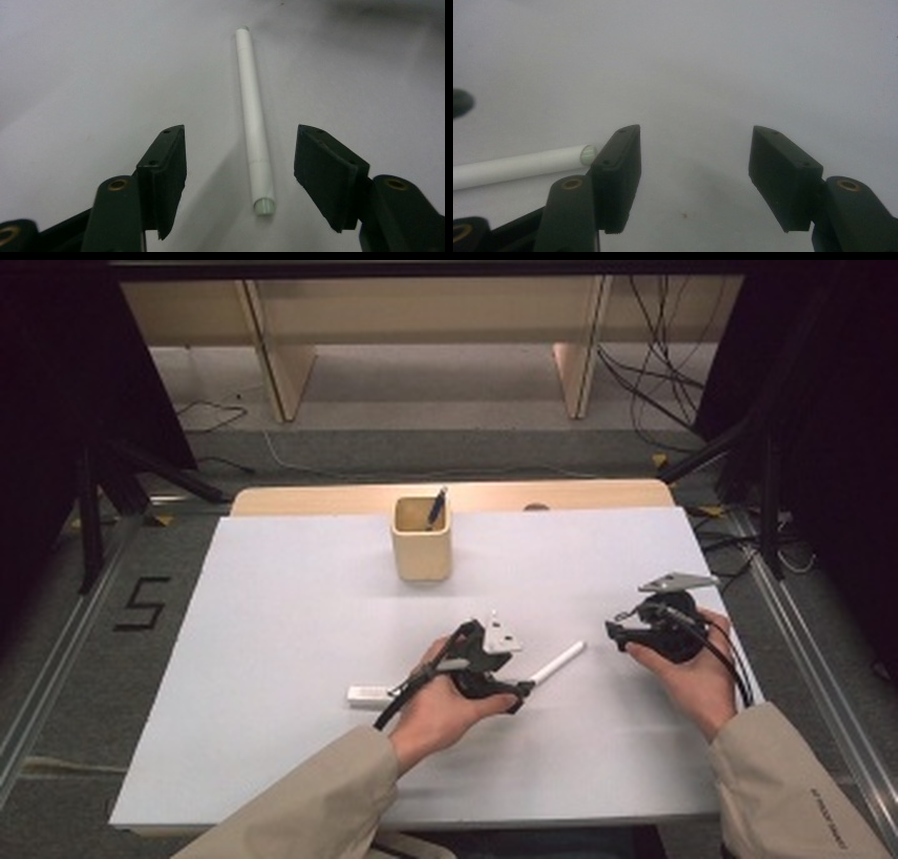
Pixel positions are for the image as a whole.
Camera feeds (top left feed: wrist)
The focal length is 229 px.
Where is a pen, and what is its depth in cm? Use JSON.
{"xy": [253, 121], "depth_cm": 15.2}
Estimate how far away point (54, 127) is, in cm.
15.6
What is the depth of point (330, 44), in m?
0.192
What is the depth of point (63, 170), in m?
0.141
